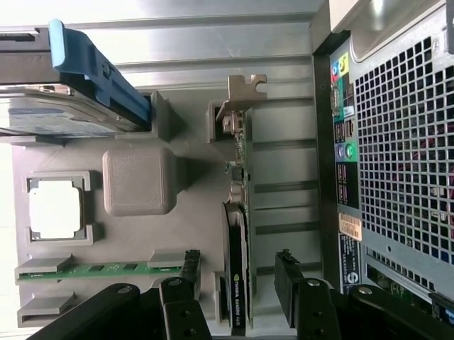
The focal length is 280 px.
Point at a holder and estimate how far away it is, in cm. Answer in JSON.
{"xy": [138, 180], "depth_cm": 11.6}
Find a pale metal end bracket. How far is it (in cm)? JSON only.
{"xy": [241, 95], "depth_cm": 13.6}
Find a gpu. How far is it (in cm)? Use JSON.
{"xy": [237, 213], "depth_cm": 18.7}
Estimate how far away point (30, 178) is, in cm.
23.9
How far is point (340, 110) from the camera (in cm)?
23.1
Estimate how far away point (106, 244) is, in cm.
25.4
